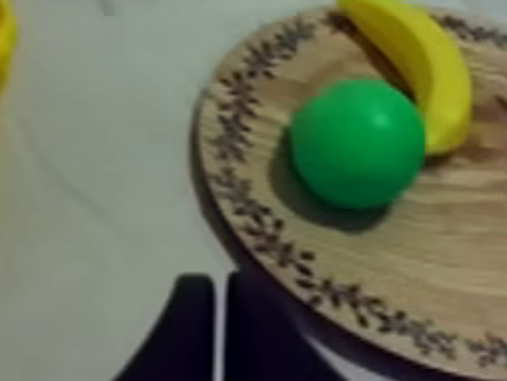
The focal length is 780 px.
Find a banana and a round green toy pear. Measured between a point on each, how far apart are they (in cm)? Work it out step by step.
Banana: at (399, 27), depth ≈ 49.1 cm
Round green toy pear: at (357, 129), depth ≈ 37.2 cm
Offset across the image ≈ 8.7 cm
Depth offset = 49.1 - 37.2 = 11.9 cm
Distance = √(offset across the image² + depth offset²) = √(8.7² + 11.9²) = 14.7 cm
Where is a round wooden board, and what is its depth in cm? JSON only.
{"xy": [449, 275], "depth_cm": 37.3}
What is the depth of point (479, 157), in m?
0.45
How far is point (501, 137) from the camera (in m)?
0.47
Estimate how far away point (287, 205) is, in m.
0.40
